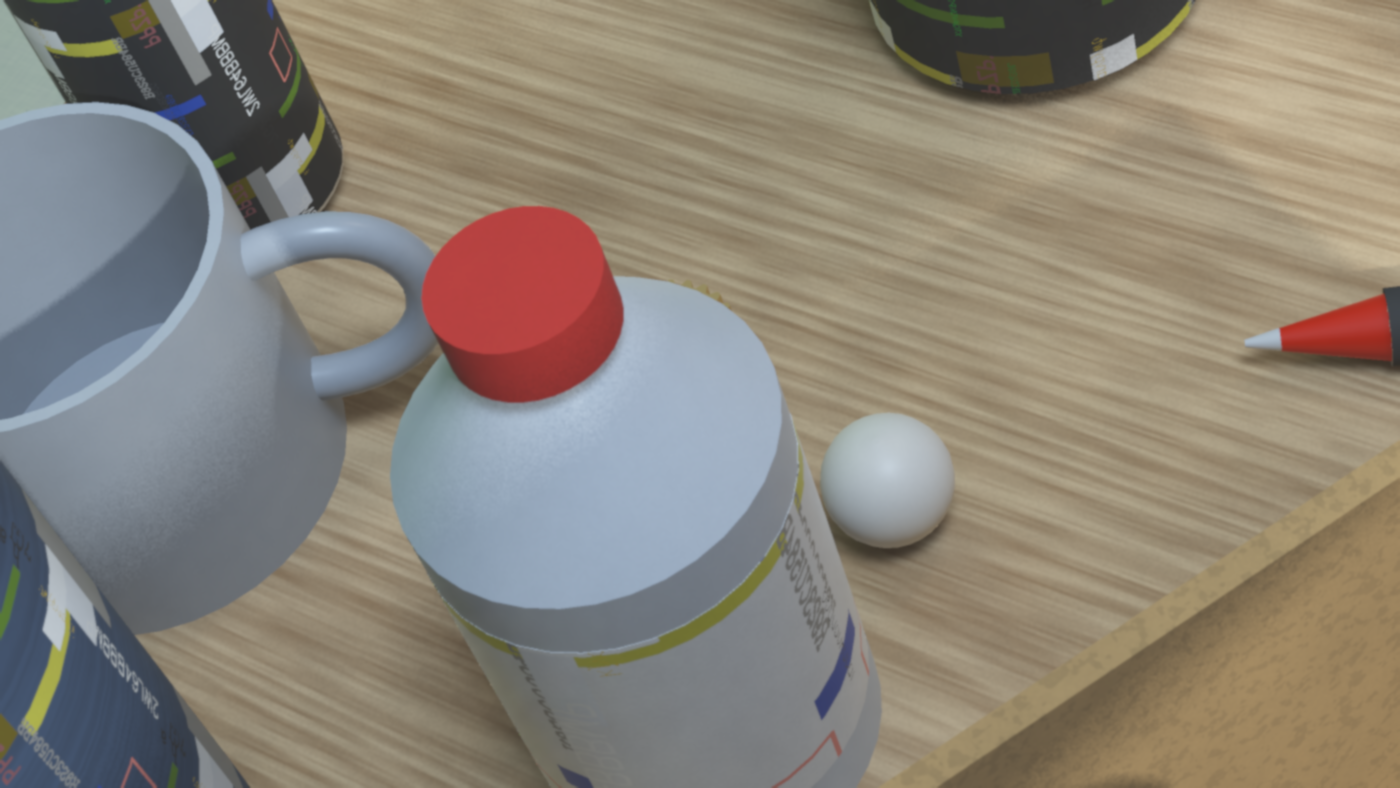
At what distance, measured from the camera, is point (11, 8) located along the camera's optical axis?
1.862 ft

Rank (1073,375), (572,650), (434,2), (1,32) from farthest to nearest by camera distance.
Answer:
(1,32) > (434,2) > (1073,375) > (572,650)

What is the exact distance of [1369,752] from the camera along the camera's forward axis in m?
0.435

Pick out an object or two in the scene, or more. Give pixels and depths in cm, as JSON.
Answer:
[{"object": "mug", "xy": [207, 393], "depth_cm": 52.9}, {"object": "ball", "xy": [887, 480], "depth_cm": 51.6}]

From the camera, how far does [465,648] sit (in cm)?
54.5

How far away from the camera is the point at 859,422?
0.526 m

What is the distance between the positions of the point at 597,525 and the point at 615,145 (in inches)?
8.58

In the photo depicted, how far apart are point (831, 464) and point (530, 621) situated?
0.111 meters

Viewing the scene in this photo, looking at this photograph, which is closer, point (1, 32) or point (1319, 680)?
point (1319, 680)

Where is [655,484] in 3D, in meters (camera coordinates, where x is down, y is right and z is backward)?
(0.015, -0.007, -0.421)

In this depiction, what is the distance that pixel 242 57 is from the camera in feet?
1.919

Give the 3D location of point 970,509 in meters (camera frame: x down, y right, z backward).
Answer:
(0.024, 0.056, -0.537)

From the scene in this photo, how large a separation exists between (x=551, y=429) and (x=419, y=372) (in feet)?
0.599

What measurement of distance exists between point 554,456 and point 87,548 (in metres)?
0.163

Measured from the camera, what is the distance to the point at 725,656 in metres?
0.446

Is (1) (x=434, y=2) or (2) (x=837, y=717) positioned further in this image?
(1) (x=434, y=2)

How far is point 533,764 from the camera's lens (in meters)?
0.525

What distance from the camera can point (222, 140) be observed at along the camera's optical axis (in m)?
0.593
